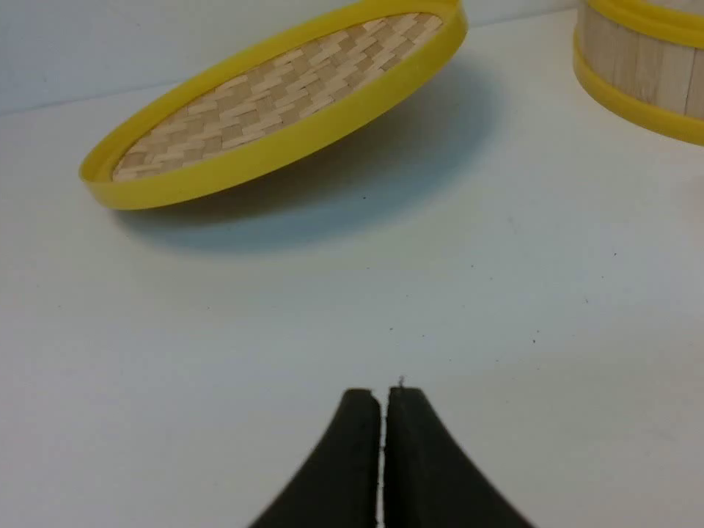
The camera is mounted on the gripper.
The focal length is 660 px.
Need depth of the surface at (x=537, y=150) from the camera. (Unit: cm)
Approx. 39.4cm

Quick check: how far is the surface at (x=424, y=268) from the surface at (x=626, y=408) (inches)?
Approx. 4.6in

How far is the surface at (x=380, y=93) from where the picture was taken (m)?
Approx. 0.328m

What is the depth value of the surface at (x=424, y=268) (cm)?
Approx. 33.3cm

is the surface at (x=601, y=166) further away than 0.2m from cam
Yep

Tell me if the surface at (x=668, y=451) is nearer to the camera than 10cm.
Nope

